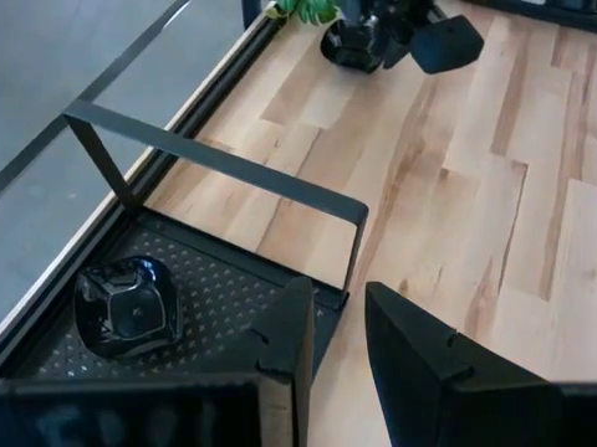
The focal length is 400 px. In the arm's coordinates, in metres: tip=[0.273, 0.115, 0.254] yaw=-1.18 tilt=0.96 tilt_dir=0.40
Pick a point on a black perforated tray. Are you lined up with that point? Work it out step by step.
Black perforated tray: at (229, 281)
Going straight down, the gripper lands at: (323, 434)
Offset right in the image ≈ -0.085 m
Offset up in the image ≈ 0.127 m
Image right, in the arm's axes = (cos(yaw), sin(yaw)) = (cos(-1.18), sin(-1.18)) = (0.381, -0.925)
Image up, in the arm's axes = (-sin(yaw), cos(yaw)) = (0.925, 0.381)
Move = offset right · image right + offset up · image up = -0.085 · (0.381, -0.925) + 0.127 · (0.925, 0.381) = (0.085, 0.127) m
Target = tip + move = (0.273, 0.115) + (0.085, 0.127) = (0.358, 0.242) m
Distance to move = √(0.085² + 0.127²) = 0.153 m
Lined up (within 0.02 m)? 0.153 ≥ 0.02, so no
